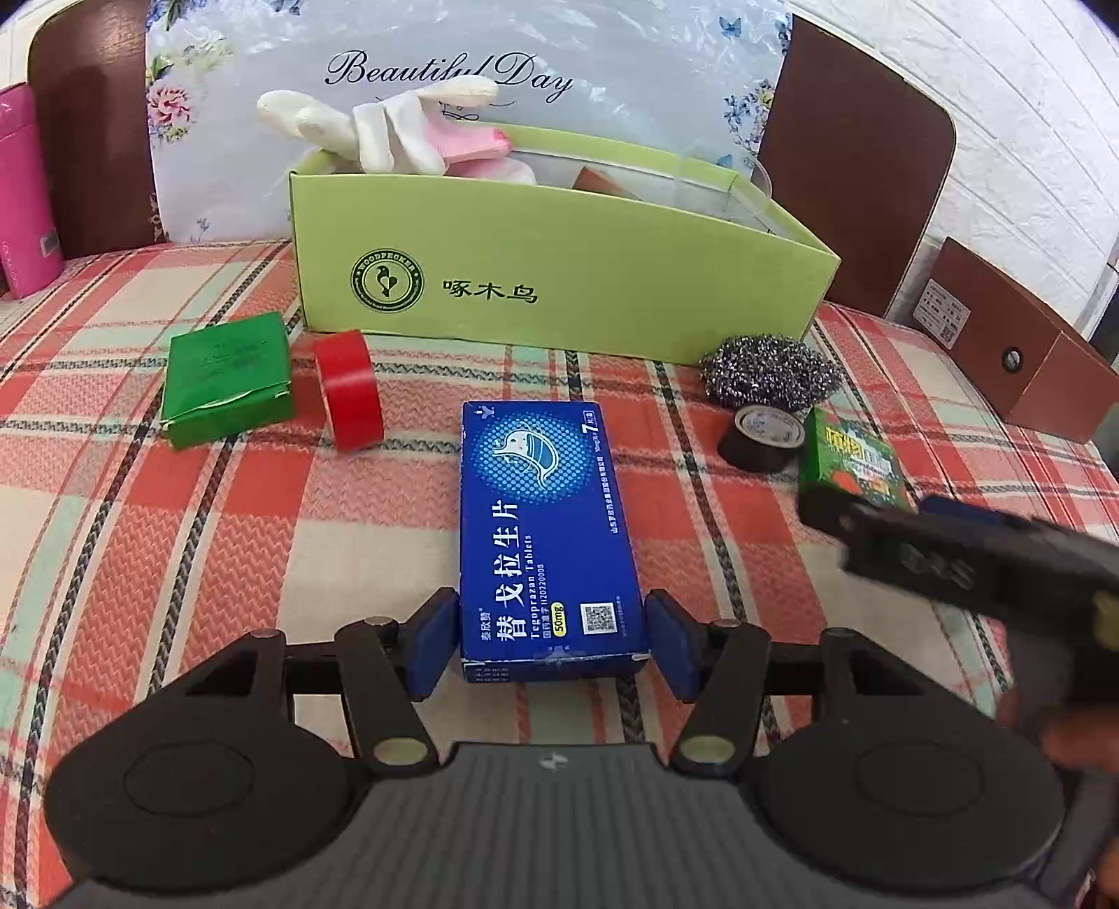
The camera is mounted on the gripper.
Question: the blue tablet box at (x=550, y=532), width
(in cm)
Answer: 5.3

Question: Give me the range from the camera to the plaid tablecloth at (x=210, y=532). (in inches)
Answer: 6.4

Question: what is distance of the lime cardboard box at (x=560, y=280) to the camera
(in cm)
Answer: 23.8

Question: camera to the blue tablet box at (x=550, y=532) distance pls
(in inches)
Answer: 6.4

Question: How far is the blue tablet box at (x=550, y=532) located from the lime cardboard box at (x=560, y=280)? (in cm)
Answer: 13.4

